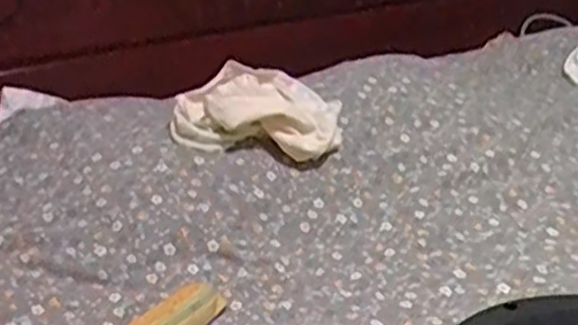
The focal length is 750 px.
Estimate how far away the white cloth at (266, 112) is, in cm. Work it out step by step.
Opposite edges: (173, 107), (341, 131)
Physical size ≈ 20.8 cm
Size in pixels = √((341 − 173)² + (131 − 107)²) = 170 px
Depth = focal length × physical size ÷ size in pixels = 750 × 20.8 ÷ 170 = 91.8 cm
